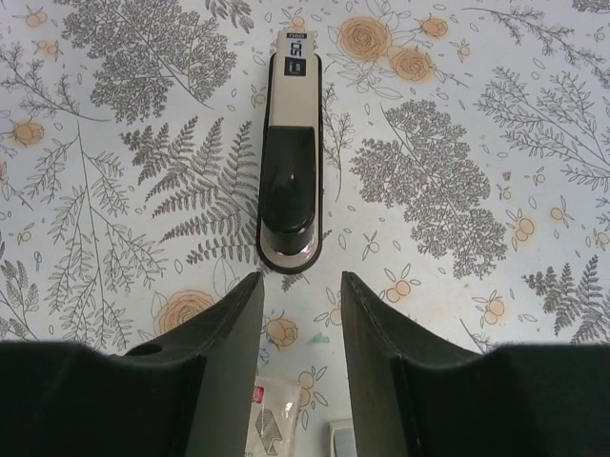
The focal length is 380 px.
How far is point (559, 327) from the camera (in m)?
0.235
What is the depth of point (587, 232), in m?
0.249
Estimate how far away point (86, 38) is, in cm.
27.4
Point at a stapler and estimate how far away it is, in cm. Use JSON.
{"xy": [289, 224], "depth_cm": 19.1}
